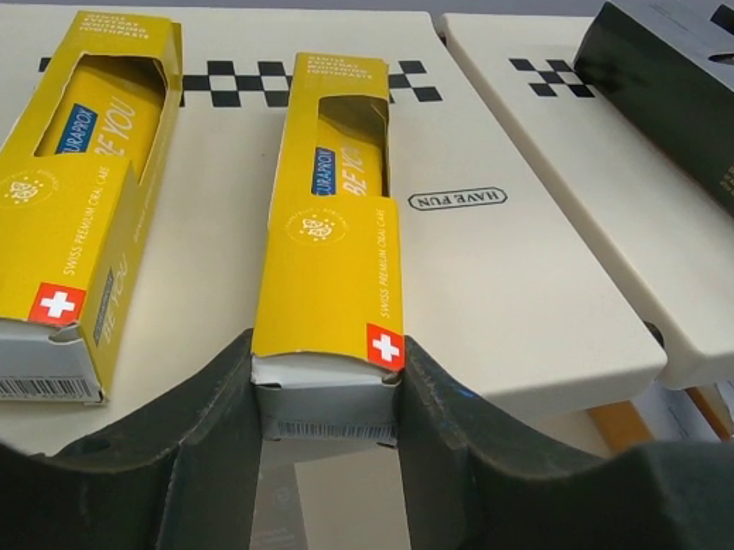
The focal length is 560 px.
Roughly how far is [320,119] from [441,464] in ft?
0.448

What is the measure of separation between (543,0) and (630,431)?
1.048ft

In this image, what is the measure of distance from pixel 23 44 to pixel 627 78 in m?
0.290

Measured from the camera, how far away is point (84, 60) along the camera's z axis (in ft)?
0.625

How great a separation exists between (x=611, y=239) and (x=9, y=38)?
27.7cm

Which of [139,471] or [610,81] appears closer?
[139,471]

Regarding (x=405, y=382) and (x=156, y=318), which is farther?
(x=156, y=318)

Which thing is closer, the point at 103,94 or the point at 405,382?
the point at 405,382

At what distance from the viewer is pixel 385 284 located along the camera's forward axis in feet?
0.447

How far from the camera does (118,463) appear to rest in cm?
6.2

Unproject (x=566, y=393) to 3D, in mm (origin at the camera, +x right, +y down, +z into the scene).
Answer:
(63, 37, 178)

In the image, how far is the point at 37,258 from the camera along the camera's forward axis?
0.401 feet

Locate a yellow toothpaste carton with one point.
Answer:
[328, 217]

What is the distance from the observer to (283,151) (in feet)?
0.562

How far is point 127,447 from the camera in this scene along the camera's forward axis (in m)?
0.071

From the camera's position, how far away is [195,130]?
22.8 centimetres

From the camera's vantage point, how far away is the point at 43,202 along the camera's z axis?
0.439 ft

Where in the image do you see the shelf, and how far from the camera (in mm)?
[515,259], 206 mm

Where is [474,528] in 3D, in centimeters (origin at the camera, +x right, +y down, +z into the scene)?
(1.2, 2.8, 6.2)
